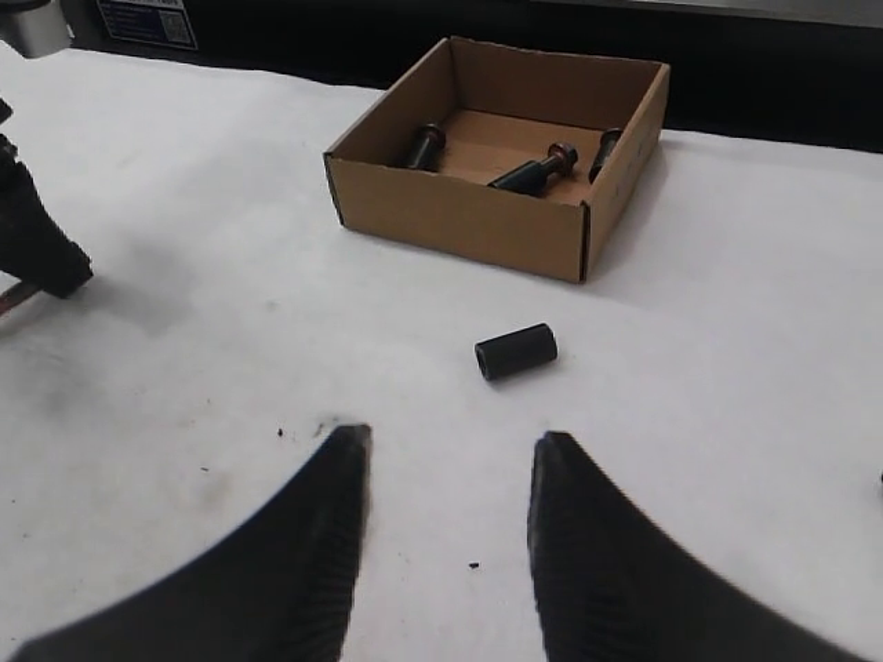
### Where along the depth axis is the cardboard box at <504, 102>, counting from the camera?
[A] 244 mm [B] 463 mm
B

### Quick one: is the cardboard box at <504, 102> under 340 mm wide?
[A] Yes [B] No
A

